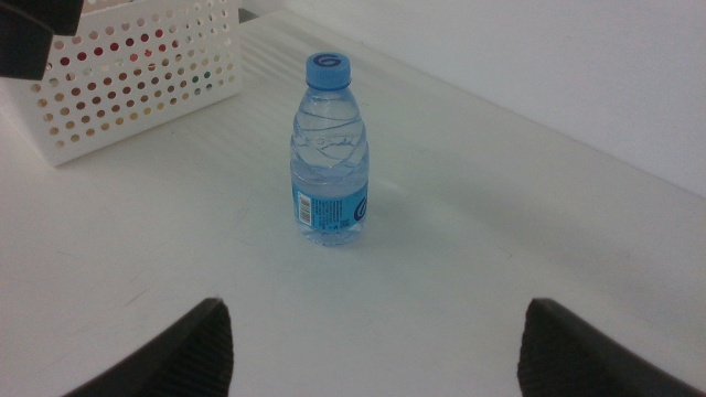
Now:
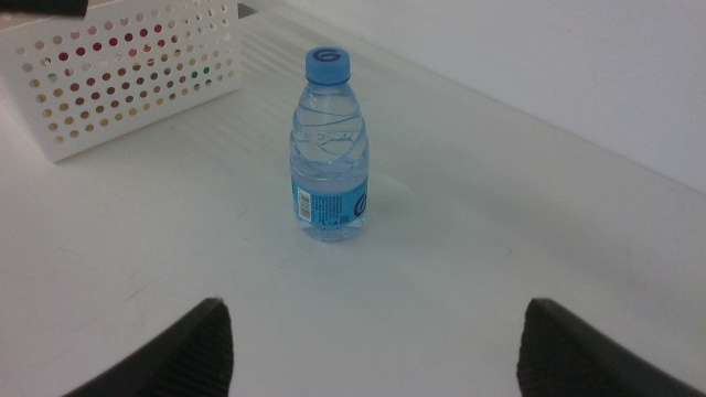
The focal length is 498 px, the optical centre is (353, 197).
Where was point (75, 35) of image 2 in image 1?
[76, 40]
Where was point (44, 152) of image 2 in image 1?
[45, 156]
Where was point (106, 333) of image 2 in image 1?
[106, 337]
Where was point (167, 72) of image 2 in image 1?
[167, 76]
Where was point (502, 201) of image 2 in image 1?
[502, 205]
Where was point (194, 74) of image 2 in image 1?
[195, 79]
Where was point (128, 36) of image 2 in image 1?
[129, 41]
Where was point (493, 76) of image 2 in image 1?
[493, 81]
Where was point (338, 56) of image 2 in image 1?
[338, 62]
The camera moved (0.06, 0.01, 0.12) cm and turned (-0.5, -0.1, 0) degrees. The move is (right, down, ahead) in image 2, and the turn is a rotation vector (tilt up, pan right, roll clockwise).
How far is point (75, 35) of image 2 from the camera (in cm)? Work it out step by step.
In image 1: (76, 40)
Lens distortion: small
With the camera's turn undone = (76, 40) rotated by (0.5, 0.1, 0) degrees = (76, 35)
Parallax in x = 76 - 75 = 1 px, too small to triangulate
Depth by eye ≈ 45.1 cm
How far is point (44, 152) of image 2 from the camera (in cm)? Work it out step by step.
In image 1: (45, 156)
Lens distortion: small
With the camera's turn undone = (45, 156) rotated by (0.5, 0.1, 0) degrees = (46, 152)
Parallax in x = 46 - 44 = 2 px, too small to triangulate
Depth by eye ≈ 49.4 cm
